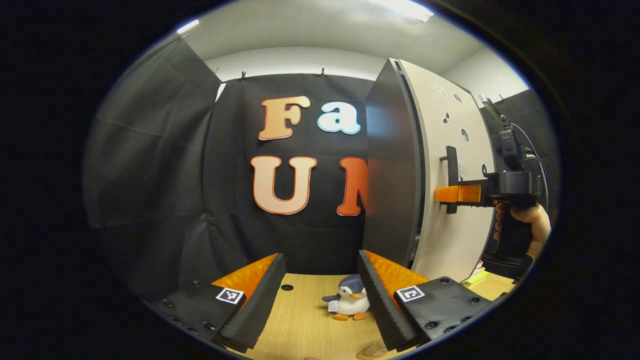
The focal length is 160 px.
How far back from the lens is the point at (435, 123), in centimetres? 27.6 cm.
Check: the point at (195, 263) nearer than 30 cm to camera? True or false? False.
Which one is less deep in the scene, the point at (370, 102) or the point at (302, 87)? The point at (370, 102).
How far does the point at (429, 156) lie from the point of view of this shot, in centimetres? 27.4 cm.
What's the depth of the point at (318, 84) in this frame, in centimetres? 81.9 cm.
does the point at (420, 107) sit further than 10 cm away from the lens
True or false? True.
